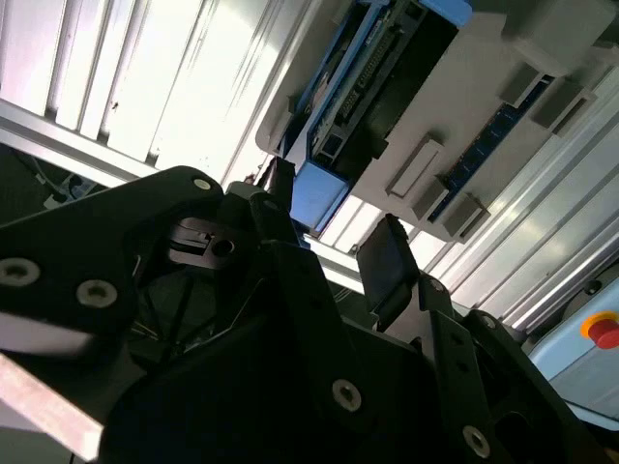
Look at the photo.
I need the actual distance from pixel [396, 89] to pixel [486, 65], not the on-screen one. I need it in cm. 18.1cm.
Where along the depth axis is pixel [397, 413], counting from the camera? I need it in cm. 7.6cm.
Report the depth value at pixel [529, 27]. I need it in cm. 14.3cm.
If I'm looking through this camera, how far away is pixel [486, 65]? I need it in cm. 27.7cm.
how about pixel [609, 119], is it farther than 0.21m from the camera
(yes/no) Yes.
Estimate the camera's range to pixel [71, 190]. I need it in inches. 46.6in.
